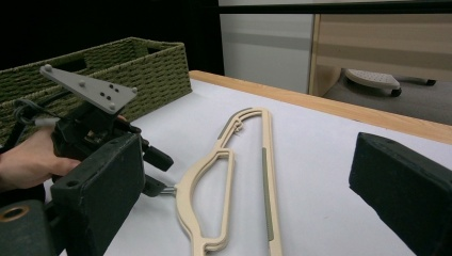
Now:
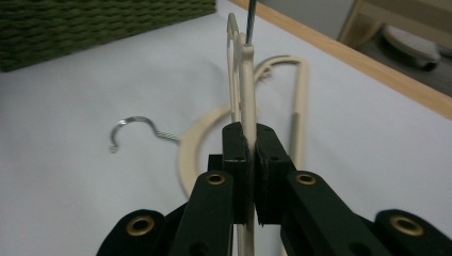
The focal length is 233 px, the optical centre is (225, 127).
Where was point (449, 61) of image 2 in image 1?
[412, 84]
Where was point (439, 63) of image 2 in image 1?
[401, 88]
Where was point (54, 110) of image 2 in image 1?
hidden
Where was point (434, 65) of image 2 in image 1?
[399, 91]
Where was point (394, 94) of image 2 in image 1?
[342, 119]
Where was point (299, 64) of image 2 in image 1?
[261, 114]
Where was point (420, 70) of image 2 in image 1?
[389, 97]
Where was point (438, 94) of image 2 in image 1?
[380, 112]
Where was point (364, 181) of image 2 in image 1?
[328, 190]
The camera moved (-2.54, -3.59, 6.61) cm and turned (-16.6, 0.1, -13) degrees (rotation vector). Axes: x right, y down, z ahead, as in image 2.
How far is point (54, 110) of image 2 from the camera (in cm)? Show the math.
Same point in image 1: hidden, so can't triangulate
Depth ≈ 27.7 cm
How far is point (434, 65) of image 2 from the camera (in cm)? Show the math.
Same point in image 1: (399, 91)
Lens distortion: small
Corrected for the turn = (399, 91) rotated by (16.6, -0.1, 13) degrees = (421, 62)
Shift in x = 421 − 434 = -13 px
Pixels from centre = 421 − 225 = 196 px
Depth = (focal length × move right − pixels from centre × move ahead) ÷ shift = (233 × (-2.54) − 196 × 6.61) ÷ (-13) = (-591.82 − 1295.56) ÷ (-13) = -1887.38 ÷ (-13) = 145.2 cm
